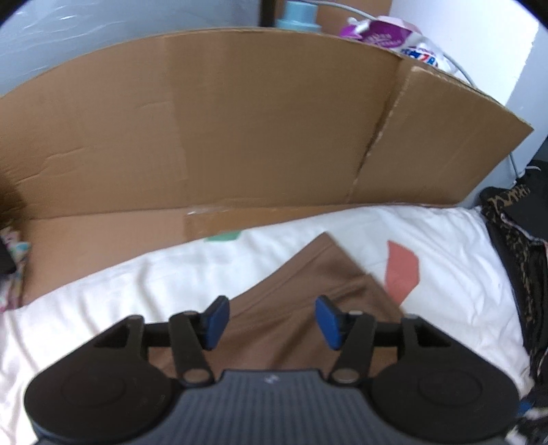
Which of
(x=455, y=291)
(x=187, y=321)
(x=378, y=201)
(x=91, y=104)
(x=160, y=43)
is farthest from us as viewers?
(x=378, y=201)

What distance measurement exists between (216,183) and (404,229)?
0.237 meters

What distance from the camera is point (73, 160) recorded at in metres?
0.225

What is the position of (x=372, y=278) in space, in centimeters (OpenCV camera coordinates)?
(10.1, 3.8, 23.6)

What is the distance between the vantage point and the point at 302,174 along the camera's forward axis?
0.928ft

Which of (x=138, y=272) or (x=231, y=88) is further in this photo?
(x=138, y=272)

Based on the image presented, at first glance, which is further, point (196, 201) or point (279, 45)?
point (196, 201)

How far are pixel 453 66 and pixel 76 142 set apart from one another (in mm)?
466

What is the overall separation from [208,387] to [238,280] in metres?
0.190

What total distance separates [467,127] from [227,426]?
0.327 metres

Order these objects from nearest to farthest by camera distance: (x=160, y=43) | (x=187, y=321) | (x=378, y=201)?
(x=187, y=321), (x=160, y=43), (x=378, y=201)

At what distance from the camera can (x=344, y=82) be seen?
18.8 cm

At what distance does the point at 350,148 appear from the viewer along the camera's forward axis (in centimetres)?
25.2

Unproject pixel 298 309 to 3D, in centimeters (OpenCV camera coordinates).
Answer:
(2.5, 6.2, 21.9)

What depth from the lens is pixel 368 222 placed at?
0.950 feet

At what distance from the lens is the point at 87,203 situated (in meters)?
0.284

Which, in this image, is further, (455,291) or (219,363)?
(455,291)

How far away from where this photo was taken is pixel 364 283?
0.233 meters

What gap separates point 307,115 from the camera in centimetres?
21.9

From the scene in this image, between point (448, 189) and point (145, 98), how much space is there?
39.9cm

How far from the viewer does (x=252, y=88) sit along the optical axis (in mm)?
194

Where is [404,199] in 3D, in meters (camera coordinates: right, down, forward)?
(0.190, -0.057, 0.322)

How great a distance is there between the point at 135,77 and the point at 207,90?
7.0 centimetres
